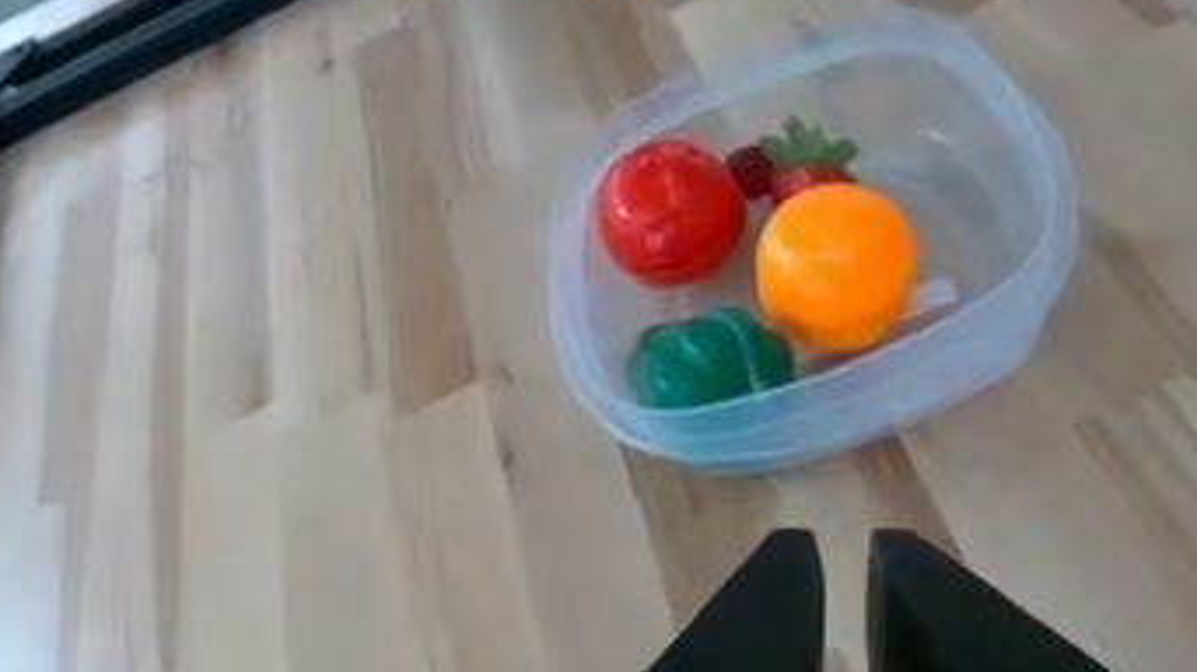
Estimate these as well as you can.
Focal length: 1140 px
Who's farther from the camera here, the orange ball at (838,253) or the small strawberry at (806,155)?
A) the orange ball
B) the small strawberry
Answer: B) the small strawberry
